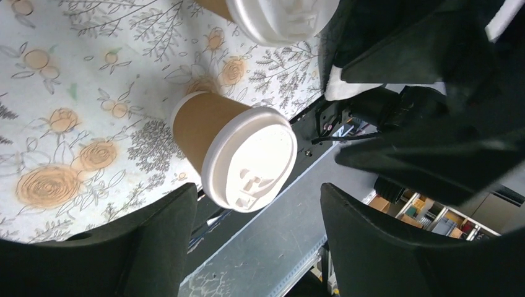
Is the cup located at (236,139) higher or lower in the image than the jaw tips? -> Higher
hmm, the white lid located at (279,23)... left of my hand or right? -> Right
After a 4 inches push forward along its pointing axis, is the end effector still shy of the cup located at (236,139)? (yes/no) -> No
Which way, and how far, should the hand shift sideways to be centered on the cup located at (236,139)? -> 0.7 inches to the left
